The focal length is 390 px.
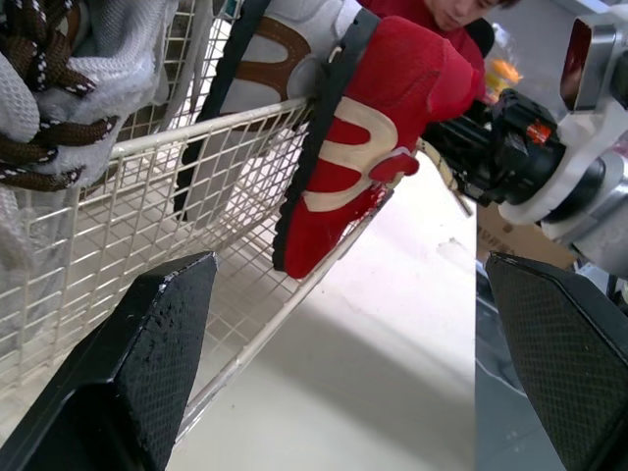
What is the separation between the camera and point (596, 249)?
22.1 cm

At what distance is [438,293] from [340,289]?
0.418 ft

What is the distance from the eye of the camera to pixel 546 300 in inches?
2.95

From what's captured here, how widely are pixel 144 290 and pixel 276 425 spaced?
17.7 cm

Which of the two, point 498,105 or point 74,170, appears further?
point 498,105

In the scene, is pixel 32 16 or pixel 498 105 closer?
pixel 32 16

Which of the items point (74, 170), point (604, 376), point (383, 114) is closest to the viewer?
point (604, 376)

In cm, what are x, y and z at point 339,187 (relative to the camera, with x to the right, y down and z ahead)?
(1.2, -2.6, 19.9)

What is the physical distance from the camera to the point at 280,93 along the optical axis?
0.187m

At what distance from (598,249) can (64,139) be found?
25.8cm

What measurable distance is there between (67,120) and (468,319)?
1.281 feet

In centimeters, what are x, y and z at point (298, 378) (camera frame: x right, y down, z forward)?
(-1.1, 9.0, 24.8)

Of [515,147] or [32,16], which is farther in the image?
[515,147]

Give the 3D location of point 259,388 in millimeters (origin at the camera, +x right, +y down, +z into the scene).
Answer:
(-34, 89, 230)

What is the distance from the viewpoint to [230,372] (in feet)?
0.394

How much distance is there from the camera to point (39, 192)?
91mm

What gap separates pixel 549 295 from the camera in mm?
74

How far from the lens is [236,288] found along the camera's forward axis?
27.1 centimetres

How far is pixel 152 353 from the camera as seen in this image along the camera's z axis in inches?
2.54

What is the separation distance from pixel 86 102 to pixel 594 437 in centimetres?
11.5

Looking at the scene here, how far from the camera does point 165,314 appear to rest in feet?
0.227

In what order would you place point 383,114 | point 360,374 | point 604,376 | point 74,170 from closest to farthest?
point 604,376, point 74,170, point 383,114, point 360,374

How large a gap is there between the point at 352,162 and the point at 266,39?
0.069 meters
